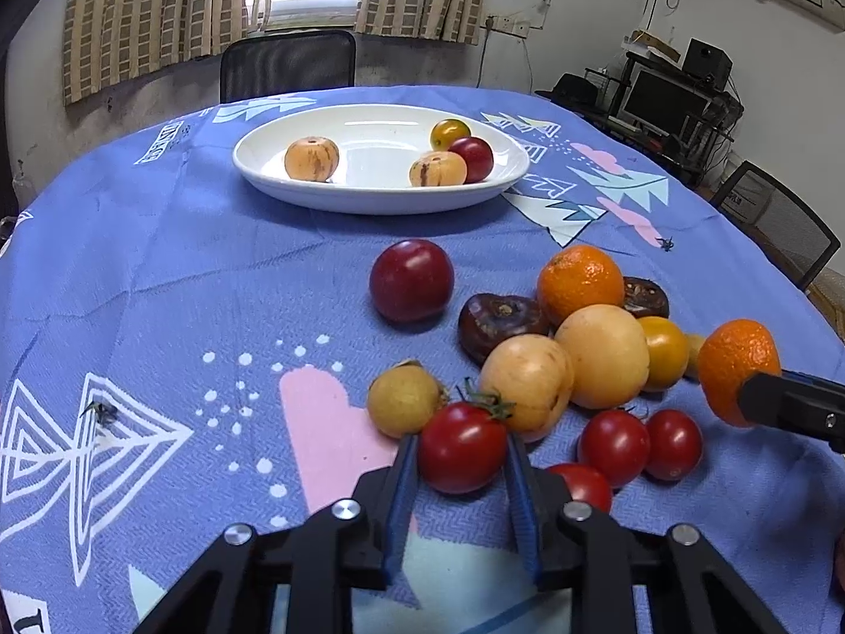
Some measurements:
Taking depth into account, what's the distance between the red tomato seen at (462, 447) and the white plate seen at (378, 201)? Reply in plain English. A straight line from the red tomato seen at (462, 447) to the white plate seen at (378, 201) would be 15.6 cm long.
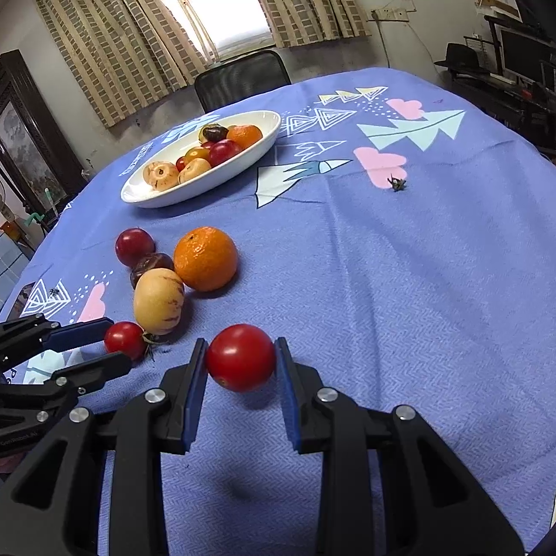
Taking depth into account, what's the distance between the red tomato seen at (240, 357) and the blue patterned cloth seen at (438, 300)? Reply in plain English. A straight line from the red tomato seen at (240, 357) to the blue patterned cloth seen at (438, 300) would be 11.3 cm long.
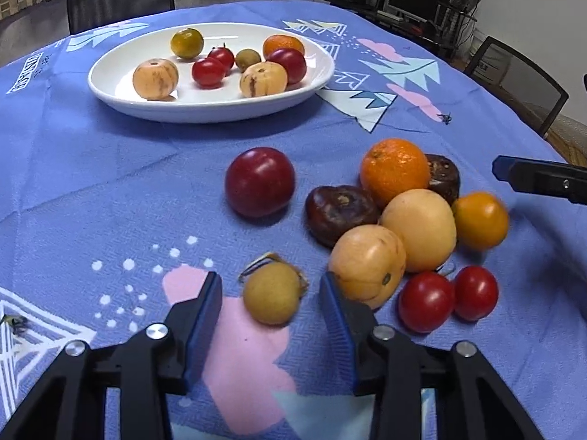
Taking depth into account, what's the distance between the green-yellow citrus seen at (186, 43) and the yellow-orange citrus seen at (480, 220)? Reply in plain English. A straight line from the green-yellow citrus seen at (186, 43) to the yellow-orange citrus seen at (480, 220) would be 32.9 cm long.
